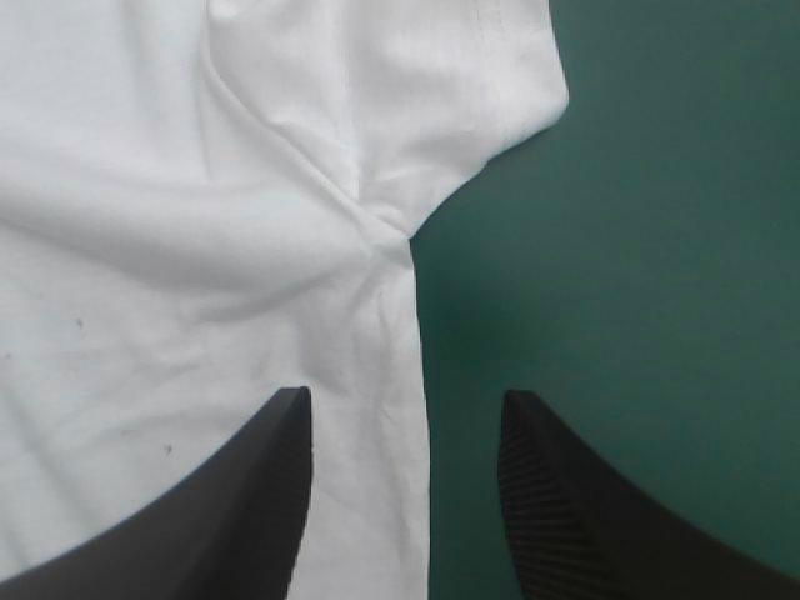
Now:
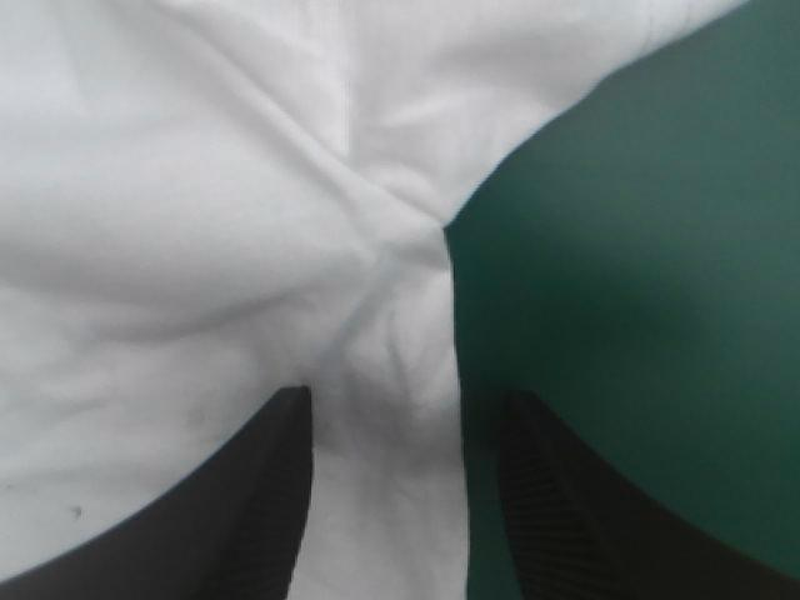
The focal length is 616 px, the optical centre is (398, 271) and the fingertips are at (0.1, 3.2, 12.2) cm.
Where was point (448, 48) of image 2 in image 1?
[409, 143]
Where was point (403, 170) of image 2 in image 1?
[387, 206]
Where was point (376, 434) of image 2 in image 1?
[370, 375]
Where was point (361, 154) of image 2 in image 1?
[365, 197]
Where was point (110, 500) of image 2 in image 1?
[192, 439]
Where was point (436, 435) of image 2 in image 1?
[407, 373]
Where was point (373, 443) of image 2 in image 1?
[368, 382]
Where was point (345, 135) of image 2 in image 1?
[356, 188]
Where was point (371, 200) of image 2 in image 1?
[370, 222]
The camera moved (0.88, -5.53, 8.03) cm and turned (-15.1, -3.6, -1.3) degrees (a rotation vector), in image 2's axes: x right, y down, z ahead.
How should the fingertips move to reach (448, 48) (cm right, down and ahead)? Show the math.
In image 1: (409, 143)
Lens distortion: small
Corrected for the turn = (409, 143) rotated by (15.1, 3.6, 1.3) degrees = (456, -41)
Shift in y = -41 − 48 = -89 px
Pixels from centre = -41 − 271 = -312 px
Depth = (focal length × move down − pixels from centre × move ahead) ÷ shift = (616 × (-5.53) − (-312) × 8.03) ÷ (-89) = (-3406.48 − (-2505.36)) ÷ (-89) = -901.12 ÷ (-89) = 10.1 cm
Right of the camera = (x − centre x) × depth ÷ focal length = (448 − 398) × 10.1 ÷ 616 = 0.8 cm
Down from the camera = (y − centre y) × depth ÷ focal length = (48 − 271) × 10.1 ÷ 616 = -3.7 cm
From the fingertips = (right, down, depth) − fingertips = (0.8, -3.7, 10.1) − (0.1, 3.2, 12.2) = (0.7, -6.9, -2.1) cm
Would the fingertips close on that exact spot? no
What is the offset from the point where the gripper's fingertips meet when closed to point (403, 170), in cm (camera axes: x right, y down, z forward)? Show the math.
In image 1: (387, 206)
Lens distortion: small
Corrected for the turn = (387, 206) rotated by (15.1, 3.6, 1.3) degrees = (430, 33)
Shift in y = 33 − 170 = -137 px
Pixels from centre = 33 − 271 = -238 px
Depth = (focal length × move down − pixels from centre × move ahead) ÷ shift = (616 × (-5.53) − (-238) × 8.03) ÷ (-137) = (-3406.48 − (-1911.14)) ÷ (-137) = -1495.34 ÷ (-137) = 10.9 cm
Right of the camera = (x − centre x) × depth ÷ focal length = (403 − 398) × 10.9 ÷ 616 = 0.1 cm
Down from the camera = (y − centre y) × depth ÷ focal length = (170 − 271) × 10.9 ÷ 616 = -1.8 cm
From the fingertips = (right, down, depth) − fingertips = (0.1, -1.8, 10.9) − (0.1, 3.2, 12.2) = (0.0, -5.0, -1.3) cm
Would the fingertips close on that exact spot? no
